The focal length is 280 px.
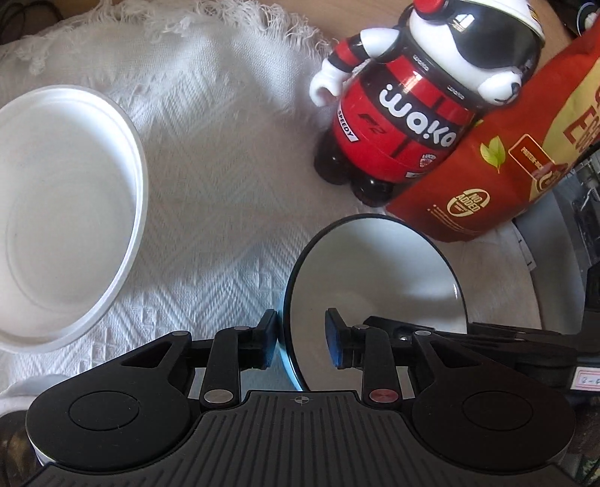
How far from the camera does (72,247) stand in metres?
0.158

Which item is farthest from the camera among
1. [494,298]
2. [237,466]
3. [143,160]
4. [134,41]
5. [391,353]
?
[494,298]

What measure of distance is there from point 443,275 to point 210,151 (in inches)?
7.78

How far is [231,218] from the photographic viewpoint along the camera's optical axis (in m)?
0.212

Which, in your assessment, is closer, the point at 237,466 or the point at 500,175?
the point at 237,466

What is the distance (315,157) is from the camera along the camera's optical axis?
269mm

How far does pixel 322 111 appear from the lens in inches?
10.10

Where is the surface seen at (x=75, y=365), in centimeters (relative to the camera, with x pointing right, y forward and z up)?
(-15.3, 13.3, -8.1)

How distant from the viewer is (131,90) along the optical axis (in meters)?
0.173

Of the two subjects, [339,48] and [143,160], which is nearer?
[143,160]

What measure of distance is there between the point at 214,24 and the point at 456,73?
18.8cm

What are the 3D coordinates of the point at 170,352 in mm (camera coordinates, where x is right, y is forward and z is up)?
(-41, 77, -33)

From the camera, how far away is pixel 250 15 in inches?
6.85

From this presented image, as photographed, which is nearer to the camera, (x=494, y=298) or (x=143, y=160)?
(x=143, y=160)

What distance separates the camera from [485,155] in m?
0.186

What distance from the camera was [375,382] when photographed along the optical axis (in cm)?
6.7

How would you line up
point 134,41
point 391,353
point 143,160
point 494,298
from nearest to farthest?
point 391,353 < point 143,160 < point 134,41 < point 494,298

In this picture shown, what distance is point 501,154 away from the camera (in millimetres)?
174

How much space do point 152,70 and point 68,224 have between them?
14.1cm

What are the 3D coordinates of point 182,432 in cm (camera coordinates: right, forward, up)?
(-2.5, 4.6, -3.9)

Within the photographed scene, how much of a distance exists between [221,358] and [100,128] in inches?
5.42

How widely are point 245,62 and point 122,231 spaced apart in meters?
0.171

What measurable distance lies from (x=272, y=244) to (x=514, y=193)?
0.219 meters
